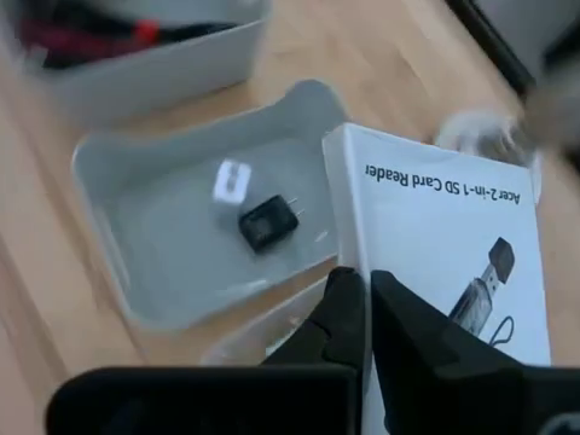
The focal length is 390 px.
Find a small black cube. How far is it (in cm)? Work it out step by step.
Location: (266, 224)
Opposite edges: (246, 238), (291, 208)
Size in the image = √((291 - 246)² + (238 - 208)²) = 54 px
True size ≈ 4.6 cm
Depth = focal length × true size / size in the image = 390 × 4.6 / 54 = 33.2 cm
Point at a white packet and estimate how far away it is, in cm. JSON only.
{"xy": [439, 243], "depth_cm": 13.2}
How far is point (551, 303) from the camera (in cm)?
42.7
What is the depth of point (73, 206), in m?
0.299
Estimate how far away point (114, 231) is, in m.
0.302
